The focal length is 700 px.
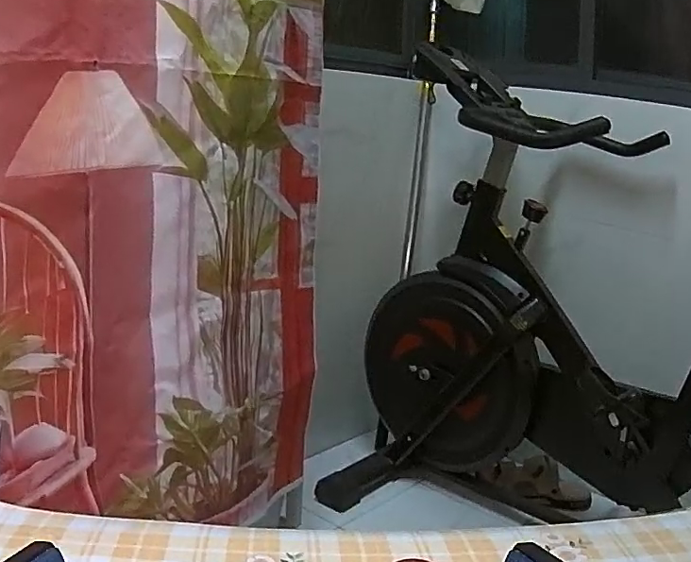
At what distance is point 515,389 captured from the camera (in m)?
1.510

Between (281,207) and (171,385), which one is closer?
(171,385)

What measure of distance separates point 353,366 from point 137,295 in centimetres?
103.9

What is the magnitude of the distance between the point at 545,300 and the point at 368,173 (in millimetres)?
582

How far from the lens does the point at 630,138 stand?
154.2 cm

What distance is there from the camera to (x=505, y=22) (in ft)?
6.241

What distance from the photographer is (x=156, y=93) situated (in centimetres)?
86.0

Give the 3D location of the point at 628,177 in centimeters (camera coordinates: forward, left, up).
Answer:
(156.8, -66.7, 25.9)

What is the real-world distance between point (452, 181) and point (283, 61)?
914mm

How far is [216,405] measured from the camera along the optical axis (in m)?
1.069

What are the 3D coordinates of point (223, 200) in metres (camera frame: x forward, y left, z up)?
(1.013, 0.175, 0.118)

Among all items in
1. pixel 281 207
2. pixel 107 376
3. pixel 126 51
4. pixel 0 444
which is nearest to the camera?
pixel 0 444

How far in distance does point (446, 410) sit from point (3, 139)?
3.956 ft

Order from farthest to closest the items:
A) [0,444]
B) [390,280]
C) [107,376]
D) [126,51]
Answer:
[390,280], [107,376], [126,51], [0,444]

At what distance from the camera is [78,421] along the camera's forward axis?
0.834m

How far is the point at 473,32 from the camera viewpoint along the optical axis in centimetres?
192.4

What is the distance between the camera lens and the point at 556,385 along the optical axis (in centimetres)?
146.1

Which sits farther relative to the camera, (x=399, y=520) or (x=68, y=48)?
(x=399, y=520)

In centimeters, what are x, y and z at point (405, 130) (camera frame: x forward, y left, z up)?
(187.7, -16.4, 40.6)

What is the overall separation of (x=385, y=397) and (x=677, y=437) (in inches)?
29.31

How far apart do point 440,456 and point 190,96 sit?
3.632 ft

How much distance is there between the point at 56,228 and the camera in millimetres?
758

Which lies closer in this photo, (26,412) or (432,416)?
(26,412)
